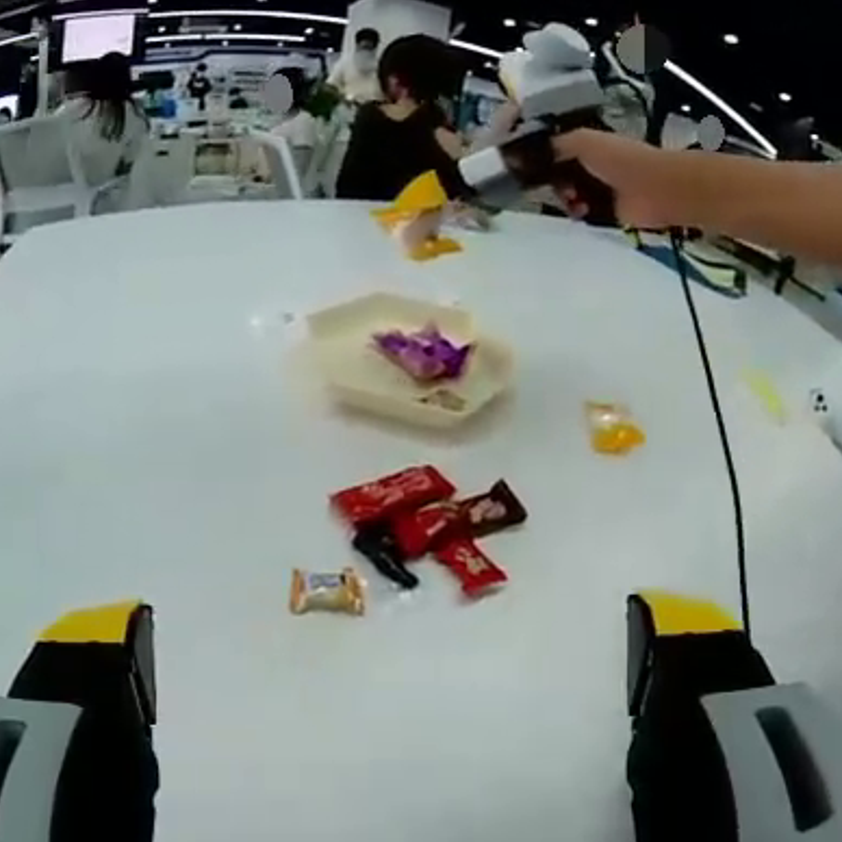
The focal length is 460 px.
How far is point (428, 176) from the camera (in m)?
0.31
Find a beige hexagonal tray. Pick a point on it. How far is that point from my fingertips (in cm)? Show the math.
Where the fingertips would meet: pixel (372, 567), depth ≈ 12.4 cm
Beige hexagonal tray: pixel (348, 343), depth ≈ 47.3 cm
Forward = object depth - fingertip depth = 47.3 - 12.4 = 34.9 cm
Right of the fingertips ≈ -3.2 cm
Down from the fingertips ≈ -9.8 cm
Total distance = √(forward² + right² + down²) = √(34.9² + (-3.2)² + (-9.8)²) = 36.4 cm
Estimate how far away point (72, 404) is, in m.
0.35
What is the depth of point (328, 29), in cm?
468.6
